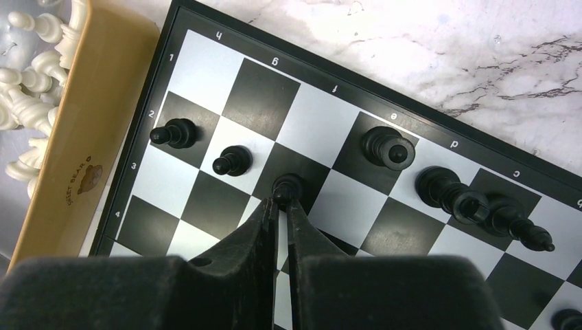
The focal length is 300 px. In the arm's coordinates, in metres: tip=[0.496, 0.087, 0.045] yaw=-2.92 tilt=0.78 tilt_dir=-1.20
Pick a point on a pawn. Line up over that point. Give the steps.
Pawn: at (287, 184)
Where the gripper would land: (284, 200)
Error right in the image ≈ 0.001 m
Error up in the image ≈ 0.010 m
Image right, in the arm's axes = (cos(yaw), sin(yaw)) = (cos(-2.92), sin(-2.92)) = (-0.976, -0.220)
Image up, in the arm's axes = (-sin(yaw), cos(yaw)) = (0.220, -0.976)
Move = error right × image right + error up × image up = 0.001 × (-0.976, -0.220) + 0.010 × (0.220, -0.976) = (0.001, -0.010) m
Target = tip + move = (0.496, 0.087) + (0.001, -0.010) = (0.497, 0.077) m
Length of the move = √(0.001² + (-0.010)²) = 0.010 m
Lined up before moving (within 0.02 m)? 0.010 < 0.02, so yes
